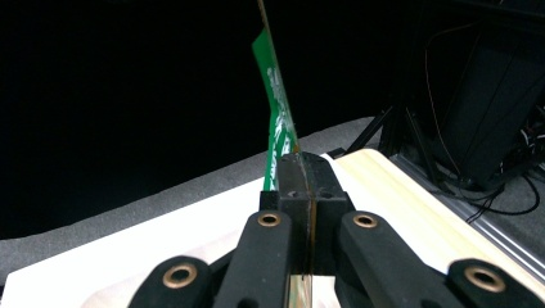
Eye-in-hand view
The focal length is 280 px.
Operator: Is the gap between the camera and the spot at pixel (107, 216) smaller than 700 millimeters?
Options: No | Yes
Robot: No
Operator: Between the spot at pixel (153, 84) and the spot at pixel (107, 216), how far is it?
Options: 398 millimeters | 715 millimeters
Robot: 715 millimeters
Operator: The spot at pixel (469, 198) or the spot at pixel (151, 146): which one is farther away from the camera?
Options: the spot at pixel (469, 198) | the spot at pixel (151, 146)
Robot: the spot at pixel (469, 198)
